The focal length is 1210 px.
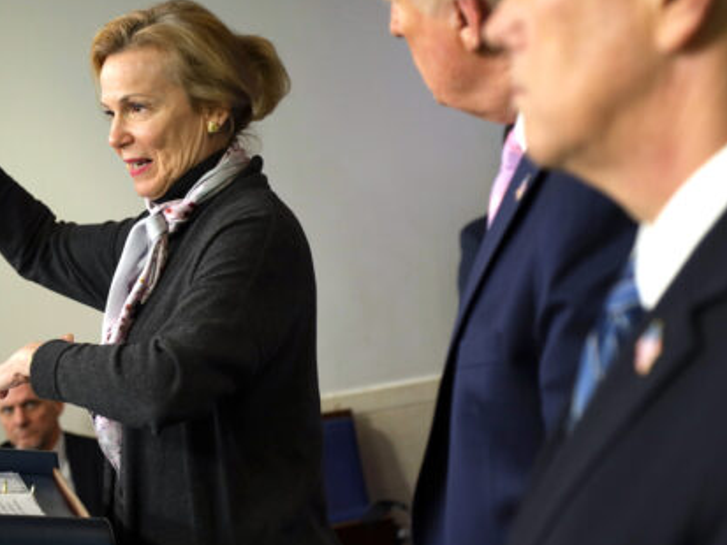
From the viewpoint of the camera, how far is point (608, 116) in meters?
0.78

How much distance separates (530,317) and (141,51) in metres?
1.03

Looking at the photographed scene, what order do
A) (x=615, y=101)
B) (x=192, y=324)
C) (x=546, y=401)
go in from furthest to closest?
1. (x=192, y=324)
2. (x=546, y=401)
3. (x=615, y=101)

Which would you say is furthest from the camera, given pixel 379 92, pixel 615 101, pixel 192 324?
pixel 379 92

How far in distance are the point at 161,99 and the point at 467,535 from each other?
3.28 ft

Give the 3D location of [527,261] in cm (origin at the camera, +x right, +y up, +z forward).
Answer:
(16, 1, 119)

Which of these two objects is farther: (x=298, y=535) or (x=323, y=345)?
(x=323, y=345)

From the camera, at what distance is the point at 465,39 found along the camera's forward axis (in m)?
1.28

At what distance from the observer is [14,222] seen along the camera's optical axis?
2.27 metres

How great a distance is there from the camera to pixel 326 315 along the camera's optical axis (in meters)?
4.67

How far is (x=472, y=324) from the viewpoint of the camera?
4.09ft

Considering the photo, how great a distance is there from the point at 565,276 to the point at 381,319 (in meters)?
3.66

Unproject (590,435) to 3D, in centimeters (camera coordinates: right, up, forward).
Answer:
(14, -10, 76)

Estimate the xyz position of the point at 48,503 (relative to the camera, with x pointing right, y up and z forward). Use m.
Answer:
(-0.45, -0.33, 1.72)

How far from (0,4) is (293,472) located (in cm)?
273

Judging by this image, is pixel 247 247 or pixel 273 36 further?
pixel 273 36

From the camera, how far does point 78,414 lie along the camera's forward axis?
412cm

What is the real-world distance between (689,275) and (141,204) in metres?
3.58

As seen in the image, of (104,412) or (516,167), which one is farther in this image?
(104,412)

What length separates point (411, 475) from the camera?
4850mm

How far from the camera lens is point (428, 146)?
194 inches

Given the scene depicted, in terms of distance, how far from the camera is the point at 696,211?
2.55ft

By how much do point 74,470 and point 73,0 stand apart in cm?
157
